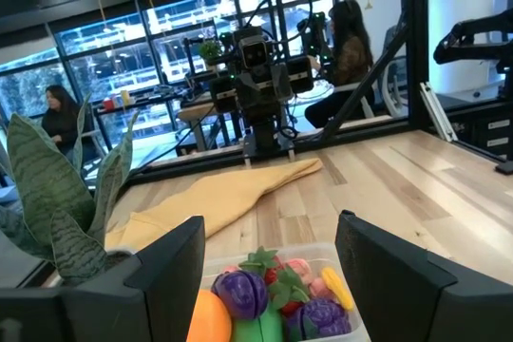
Question: Ignore everything else; how wide is the fruit at [239, 288]? Use cm. Answer in JSON.
Answer: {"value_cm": 3.4}

Question: nearer the camera? the fruit at [239, 288] or the red strawberry at [271, 272]
Answer in JSON.
Answer: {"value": "fruit"}

Question: Give an estimate of the distance between the fruit at [239, 288] and the red strawberry at [271, 272]. Use cm. Answer in JSON.
Answer: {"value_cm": 5.1}

